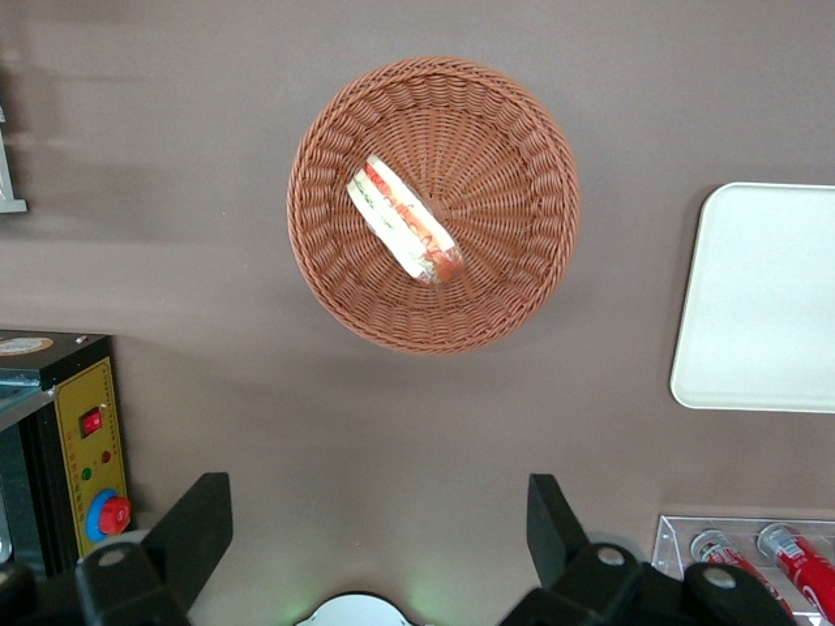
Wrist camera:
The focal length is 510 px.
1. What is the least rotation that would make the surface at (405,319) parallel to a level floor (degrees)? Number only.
52
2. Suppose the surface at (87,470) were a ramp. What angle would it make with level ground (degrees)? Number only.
89
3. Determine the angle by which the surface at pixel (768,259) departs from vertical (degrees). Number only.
90
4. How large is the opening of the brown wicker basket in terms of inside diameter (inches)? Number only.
11
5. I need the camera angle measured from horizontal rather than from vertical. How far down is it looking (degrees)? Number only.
75
